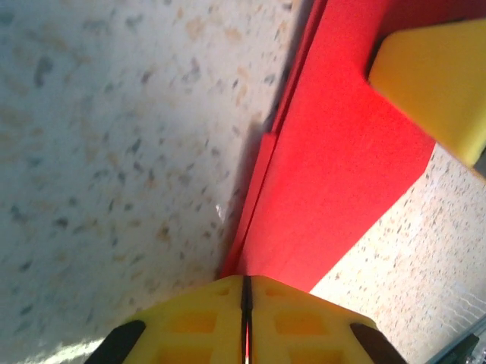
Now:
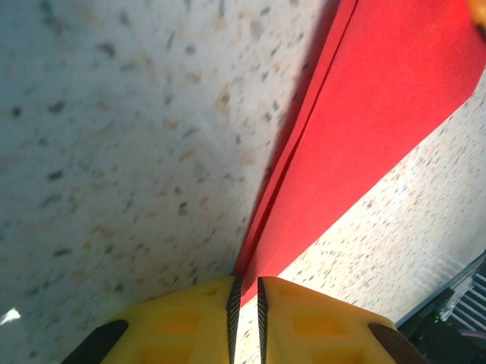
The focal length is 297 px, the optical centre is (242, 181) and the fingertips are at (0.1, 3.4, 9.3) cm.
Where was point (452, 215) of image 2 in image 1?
[470, 252]
